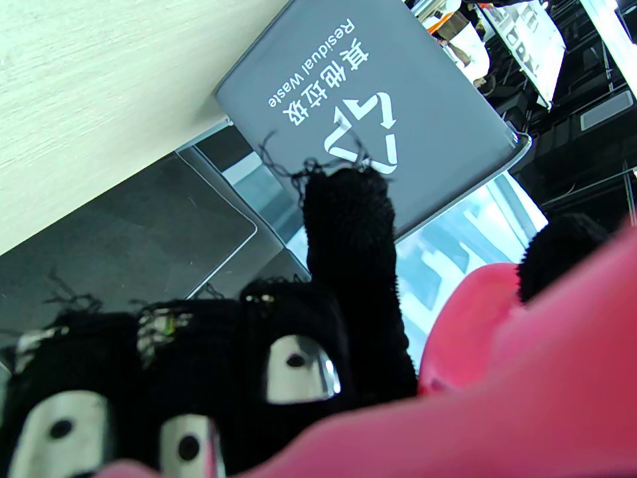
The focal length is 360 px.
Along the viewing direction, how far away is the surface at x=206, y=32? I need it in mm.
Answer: roughly 270 mm
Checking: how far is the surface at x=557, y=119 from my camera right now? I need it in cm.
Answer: roughly 370.5 cm
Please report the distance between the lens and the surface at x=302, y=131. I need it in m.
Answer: roughly 0.373 m
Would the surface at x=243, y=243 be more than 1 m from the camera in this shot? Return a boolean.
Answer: false
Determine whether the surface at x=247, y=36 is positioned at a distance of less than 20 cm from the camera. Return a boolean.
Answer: false
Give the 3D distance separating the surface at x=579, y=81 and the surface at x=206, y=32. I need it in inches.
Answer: roughly 174.9 in
